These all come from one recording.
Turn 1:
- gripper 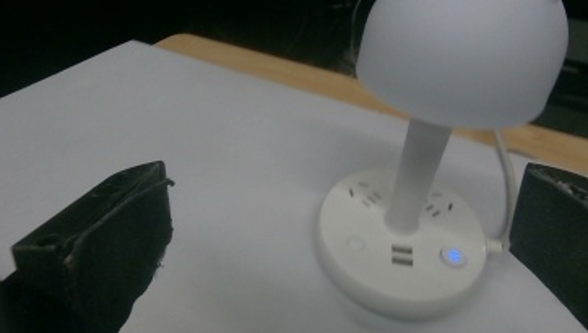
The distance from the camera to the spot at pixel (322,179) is three hundred twenty-two millimetres.
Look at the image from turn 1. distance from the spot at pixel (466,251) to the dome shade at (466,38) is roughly one hundred fifty-three millimetres
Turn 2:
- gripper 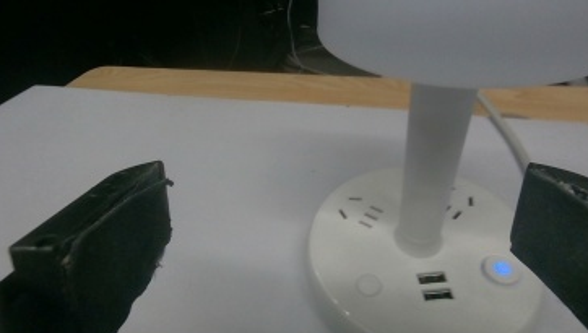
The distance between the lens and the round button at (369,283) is one hundred seventy millimetres.
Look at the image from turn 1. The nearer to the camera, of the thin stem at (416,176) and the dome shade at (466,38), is the dome shade.
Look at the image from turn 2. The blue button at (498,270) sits one hundred sixty-five millimetres from the camera.
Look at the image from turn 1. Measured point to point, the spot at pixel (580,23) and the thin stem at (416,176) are one thousand six hundred eighty-four millimetres apart.
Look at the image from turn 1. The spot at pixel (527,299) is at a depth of two hundred thirty-seven millimetres.
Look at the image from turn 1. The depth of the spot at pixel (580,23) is one thousand three hundred sixty-two millimetres.
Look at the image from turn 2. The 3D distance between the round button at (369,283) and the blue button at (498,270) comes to sixty-one millimetres.
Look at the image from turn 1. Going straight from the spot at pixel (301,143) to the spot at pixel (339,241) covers one hundred forty-four millimetres.
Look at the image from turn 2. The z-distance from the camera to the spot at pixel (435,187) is one hundred forty-nine millimetres.
